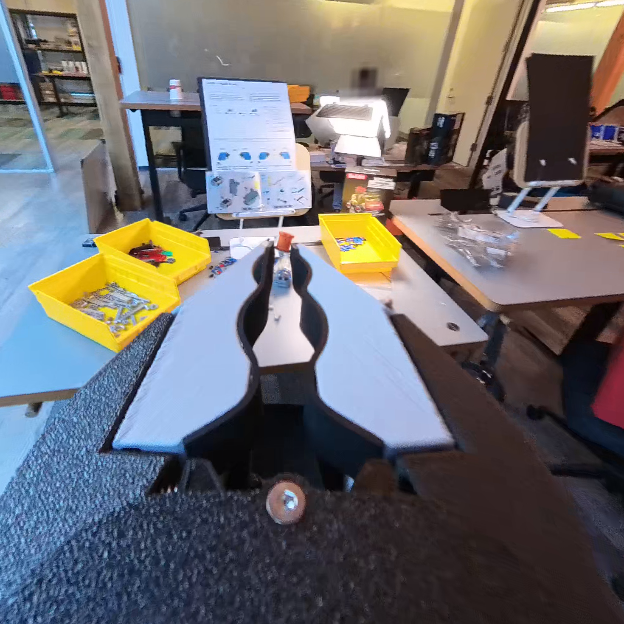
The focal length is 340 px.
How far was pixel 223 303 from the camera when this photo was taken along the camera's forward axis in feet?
0.324

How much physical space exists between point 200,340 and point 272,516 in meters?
0.046

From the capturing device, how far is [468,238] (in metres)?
1.131

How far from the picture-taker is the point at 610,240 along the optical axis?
135.8 cm

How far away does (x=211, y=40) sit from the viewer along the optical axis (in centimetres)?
342.6

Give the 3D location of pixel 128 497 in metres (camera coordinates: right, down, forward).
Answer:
(-0.030, 0.030, 0.056)

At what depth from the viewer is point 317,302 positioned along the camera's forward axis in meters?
0.102

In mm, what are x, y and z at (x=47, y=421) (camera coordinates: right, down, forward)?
(-1095, 442, 1370)

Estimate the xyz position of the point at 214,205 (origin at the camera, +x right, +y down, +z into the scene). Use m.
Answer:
(-0.313, -0.343, 1.029)

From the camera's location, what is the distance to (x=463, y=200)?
1520 mm

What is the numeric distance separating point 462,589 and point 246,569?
28 mm

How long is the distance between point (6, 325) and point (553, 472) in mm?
2602

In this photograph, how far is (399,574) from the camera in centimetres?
4.9

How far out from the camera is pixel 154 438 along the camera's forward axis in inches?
2.55

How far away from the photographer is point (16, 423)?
53.00 inches
